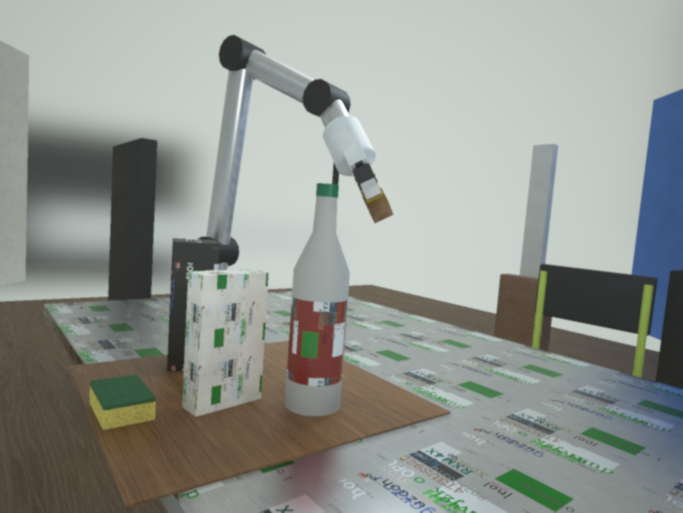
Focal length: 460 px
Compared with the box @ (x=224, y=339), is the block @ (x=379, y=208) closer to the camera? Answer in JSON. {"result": false}
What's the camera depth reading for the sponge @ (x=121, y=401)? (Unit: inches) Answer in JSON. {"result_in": 21.0}
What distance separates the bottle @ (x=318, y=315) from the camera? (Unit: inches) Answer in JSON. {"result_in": 23.2}
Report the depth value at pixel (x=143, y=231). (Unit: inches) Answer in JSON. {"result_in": 83.0}
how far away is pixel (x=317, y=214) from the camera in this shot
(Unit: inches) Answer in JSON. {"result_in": 23.9}
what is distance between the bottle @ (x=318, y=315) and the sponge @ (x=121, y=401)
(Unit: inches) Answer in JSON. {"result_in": 9.8}
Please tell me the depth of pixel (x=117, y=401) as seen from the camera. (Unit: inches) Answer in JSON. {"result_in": 20.9}
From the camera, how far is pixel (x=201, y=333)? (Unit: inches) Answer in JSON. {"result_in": 22.2}
